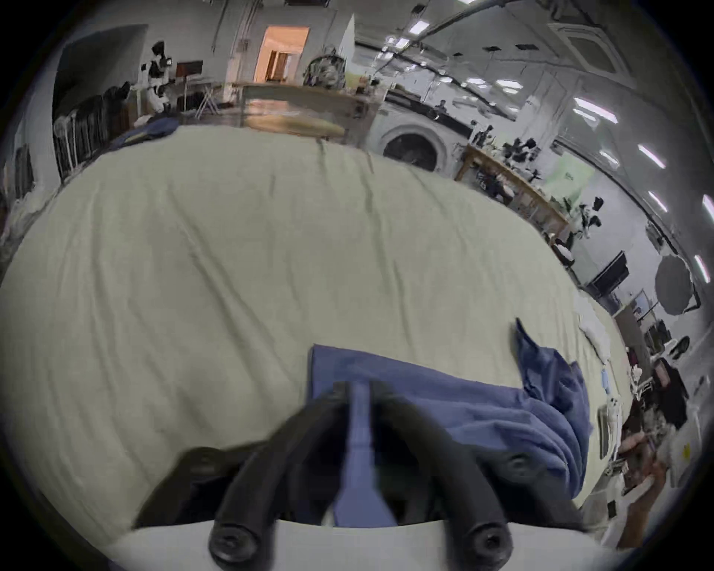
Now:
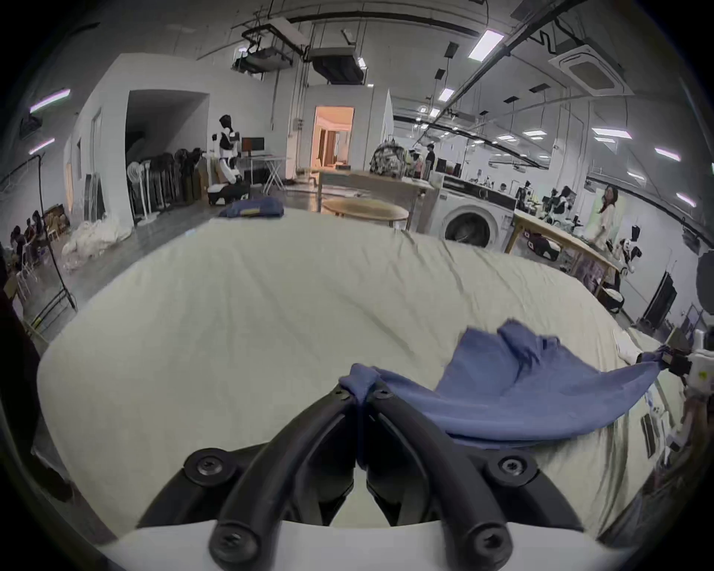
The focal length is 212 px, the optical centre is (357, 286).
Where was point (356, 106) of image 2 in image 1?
[312, 27]
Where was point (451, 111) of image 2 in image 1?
[421, 45]
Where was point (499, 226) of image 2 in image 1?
[448, 153]
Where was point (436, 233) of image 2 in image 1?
[370, 149]
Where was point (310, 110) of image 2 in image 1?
[260, 30]
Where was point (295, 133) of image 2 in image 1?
[238, 54]
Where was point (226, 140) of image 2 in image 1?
[156, 68]
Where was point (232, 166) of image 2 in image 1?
[161, 94]
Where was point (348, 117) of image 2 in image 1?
[302, 38]
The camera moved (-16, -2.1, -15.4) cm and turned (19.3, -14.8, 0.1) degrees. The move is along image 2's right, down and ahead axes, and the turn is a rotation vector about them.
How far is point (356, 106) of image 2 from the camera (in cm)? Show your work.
Match in image 1: (312, 27)
Lens distortion: too large to triangulate
Depth by eye ≈ 453.3 cm
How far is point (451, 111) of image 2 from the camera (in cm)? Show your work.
Match in image 1: (421, 45)
Lens distortion: too large to triangulate
Depth by eye ≈ 552.5 cm
